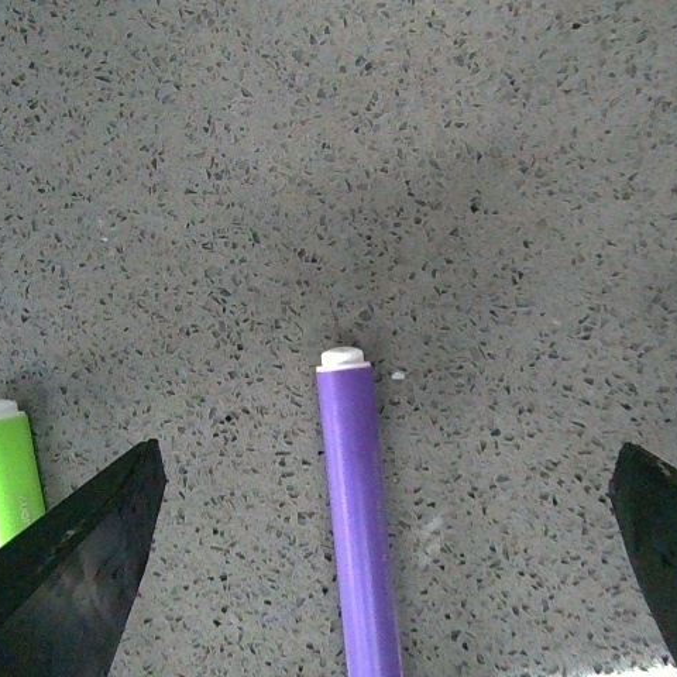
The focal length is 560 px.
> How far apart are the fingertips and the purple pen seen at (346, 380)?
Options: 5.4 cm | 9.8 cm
5.4 cm
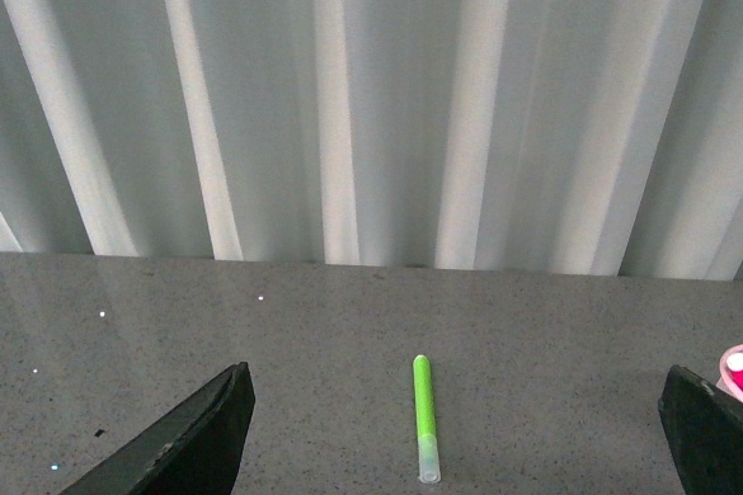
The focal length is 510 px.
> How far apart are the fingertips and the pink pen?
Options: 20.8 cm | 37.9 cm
37.9 cm
